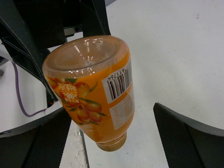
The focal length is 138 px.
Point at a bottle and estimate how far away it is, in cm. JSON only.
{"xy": [92, 91], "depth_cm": 7.9}
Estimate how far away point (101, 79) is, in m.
0.08
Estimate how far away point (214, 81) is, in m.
0.33
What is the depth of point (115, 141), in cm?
12.4
